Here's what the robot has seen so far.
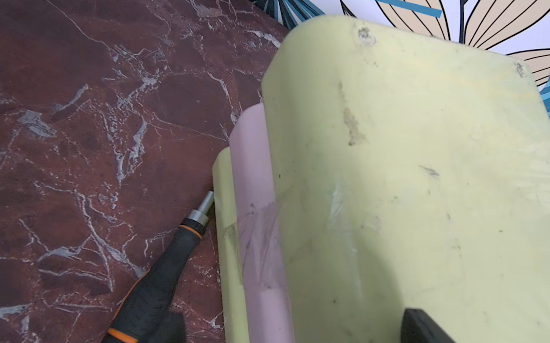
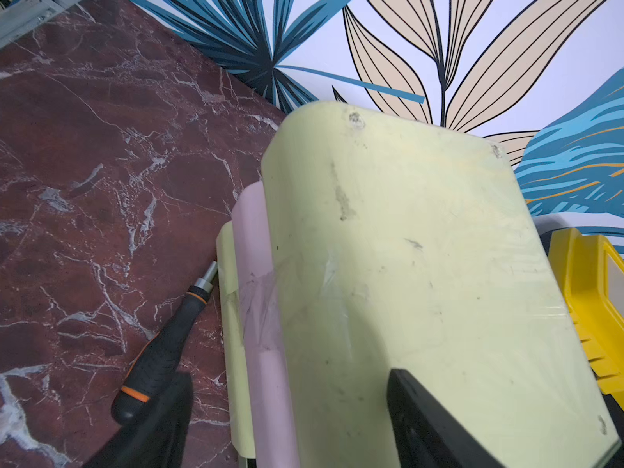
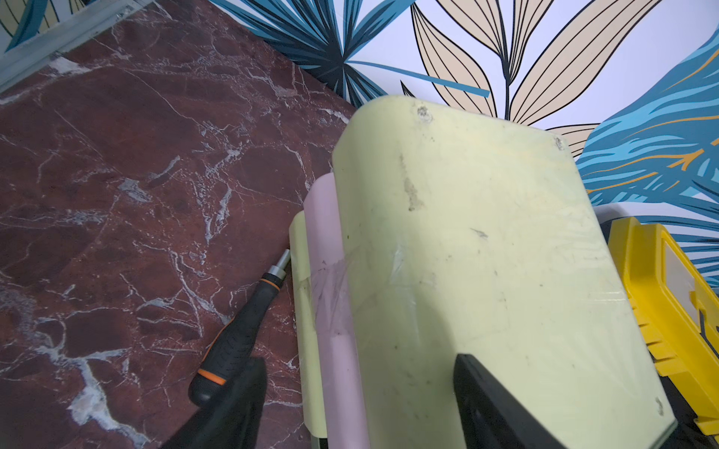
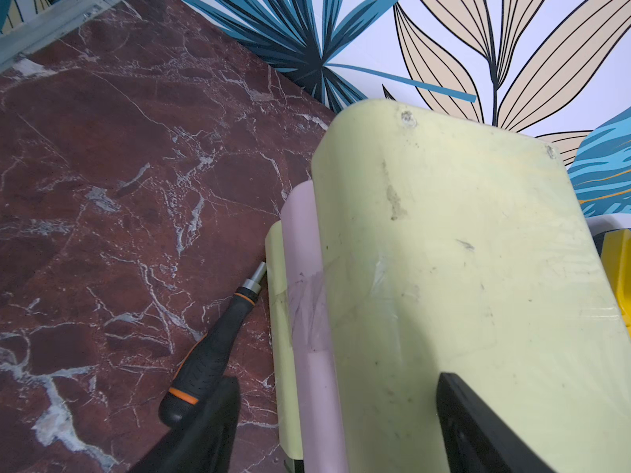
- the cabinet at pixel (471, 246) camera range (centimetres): 11.9
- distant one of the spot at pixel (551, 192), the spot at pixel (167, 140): spot at pixel (167, 140)
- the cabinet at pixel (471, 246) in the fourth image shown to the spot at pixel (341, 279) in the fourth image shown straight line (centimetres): 6.3
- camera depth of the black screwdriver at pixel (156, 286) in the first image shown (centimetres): 25.4
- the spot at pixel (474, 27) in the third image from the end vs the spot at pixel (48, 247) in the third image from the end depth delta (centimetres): 8.4
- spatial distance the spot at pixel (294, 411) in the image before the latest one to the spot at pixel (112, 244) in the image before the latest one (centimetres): 24.1
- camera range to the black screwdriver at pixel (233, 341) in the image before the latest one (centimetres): 23.6
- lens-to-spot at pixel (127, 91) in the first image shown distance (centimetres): 32.0
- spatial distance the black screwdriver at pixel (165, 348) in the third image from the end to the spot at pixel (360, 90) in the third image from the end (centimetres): 39.6
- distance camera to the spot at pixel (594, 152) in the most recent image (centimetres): 34.6
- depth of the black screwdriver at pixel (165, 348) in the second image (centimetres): 23.1
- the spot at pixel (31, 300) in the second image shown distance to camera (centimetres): 21.3
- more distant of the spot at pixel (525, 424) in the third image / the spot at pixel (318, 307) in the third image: spot at pixel (318, 307) in the third image
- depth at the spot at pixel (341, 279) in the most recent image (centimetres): 11.8
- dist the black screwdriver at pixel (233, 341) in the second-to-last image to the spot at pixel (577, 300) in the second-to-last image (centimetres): 26.8
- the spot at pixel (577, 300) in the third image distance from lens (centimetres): 14.7
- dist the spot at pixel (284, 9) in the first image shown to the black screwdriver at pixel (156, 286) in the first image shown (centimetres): 37.5
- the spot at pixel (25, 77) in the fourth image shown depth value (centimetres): 29.7
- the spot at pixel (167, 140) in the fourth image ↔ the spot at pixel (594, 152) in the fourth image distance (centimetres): 57.3
